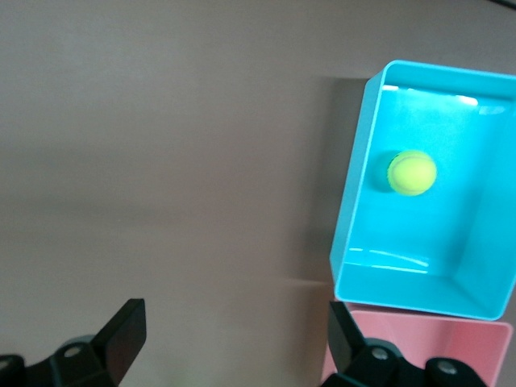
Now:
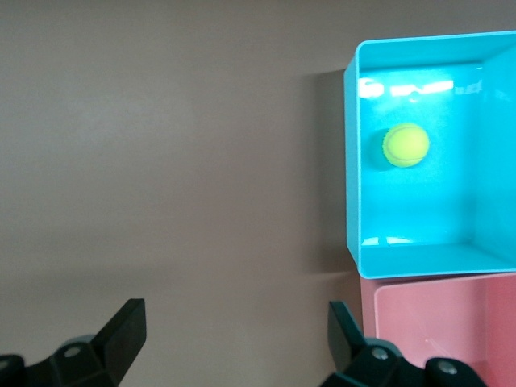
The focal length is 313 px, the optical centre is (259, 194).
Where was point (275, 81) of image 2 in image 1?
[291, 77]
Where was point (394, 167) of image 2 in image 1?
[395, 192]
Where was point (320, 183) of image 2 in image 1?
[316, 192]
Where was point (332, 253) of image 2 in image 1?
[313, 263]
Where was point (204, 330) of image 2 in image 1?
[173, 311]
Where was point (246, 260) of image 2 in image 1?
[226, 253]
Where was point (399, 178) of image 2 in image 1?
[397, 203]
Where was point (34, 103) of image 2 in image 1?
[27, 48]
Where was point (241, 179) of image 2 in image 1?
[236, 172]
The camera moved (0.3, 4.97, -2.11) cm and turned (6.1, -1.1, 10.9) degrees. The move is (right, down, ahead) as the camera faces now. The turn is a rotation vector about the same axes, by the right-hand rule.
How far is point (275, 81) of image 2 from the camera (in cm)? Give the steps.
Match in image 1: (291, 77)
Lens distortion: small
Corrected for the turn = (291, 77) rotated by (-6.1, 1.1, -10.9) degrees = (277, 109)
Shift in y = 109 − 81 = 28 px
Pixels from centre = 109 − 194 = -85 px
Depth = (focal length × move down − pixels from centre × move ahead) / shift = (313 × 4.97 − (-85) × (-2.11)) / 28 = (1555.61 − 179.35) / 28 = 1376.26 / 28 = 49.2 cm
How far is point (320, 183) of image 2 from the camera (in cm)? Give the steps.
Match in image 1: (316, 192)
Lens distortion: small
Corrected for the turn = (316, 192) rotated by (-6.1, 1.1, -10.9) degrees = (324, 214)
Shift in y = 214 − 183 = 31 px
Pixels from centre = 214 − 194 = 20 px
Depth = (focal length × move down − pixels from centre × move ahead) / shift = (313 × 4.97 − 20 × (-2.11)) / 31 = (1555.61 − (-42.2)) / 31 = 1597.81 / 31 = 51.5 cm
